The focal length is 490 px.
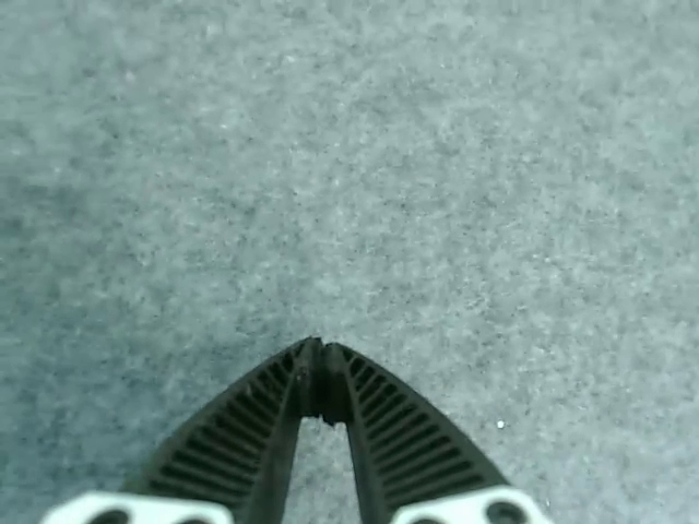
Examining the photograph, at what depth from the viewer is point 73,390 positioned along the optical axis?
13.0cm

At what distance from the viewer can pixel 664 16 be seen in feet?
0.653

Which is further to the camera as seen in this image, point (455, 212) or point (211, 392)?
point (455, 212)

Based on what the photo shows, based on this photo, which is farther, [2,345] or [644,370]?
[644,370]

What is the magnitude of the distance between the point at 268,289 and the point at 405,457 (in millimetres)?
72

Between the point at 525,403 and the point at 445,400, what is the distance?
24 mm

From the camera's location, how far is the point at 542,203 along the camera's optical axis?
164 mm

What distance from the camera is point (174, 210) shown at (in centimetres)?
14.8

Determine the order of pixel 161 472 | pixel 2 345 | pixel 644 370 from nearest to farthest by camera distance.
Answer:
pixel 161 472
pixel 2 345
pixel 644 370

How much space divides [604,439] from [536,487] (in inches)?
1.00

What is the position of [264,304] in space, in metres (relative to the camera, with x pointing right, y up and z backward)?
(-0.028, -0.012, -0.143)

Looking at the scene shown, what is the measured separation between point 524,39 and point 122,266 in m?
0.161

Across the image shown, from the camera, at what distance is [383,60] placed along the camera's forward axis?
17.4cm

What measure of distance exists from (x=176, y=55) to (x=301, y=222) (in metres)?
0.072

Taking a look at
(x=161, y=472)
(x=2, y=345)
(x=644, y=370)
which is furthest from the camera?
(x=644, y=370)

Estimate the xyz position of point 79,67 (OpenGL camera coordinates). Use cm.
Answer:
(-9.1, 6.3, -15.9)

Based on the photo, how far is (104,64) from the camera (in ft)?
0.525

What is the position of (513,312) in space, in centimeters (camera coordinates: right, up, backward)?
(4.7, -1.5, -15.2)

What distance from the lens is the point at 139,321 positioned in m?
0.137

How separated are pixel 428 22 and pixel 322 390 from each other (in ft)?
0.456

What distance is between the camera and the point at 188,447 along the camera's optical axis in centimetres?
8.8

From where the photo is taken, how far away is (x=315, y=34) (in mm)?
174

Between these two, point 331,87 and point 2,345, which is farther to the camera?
point 331,87
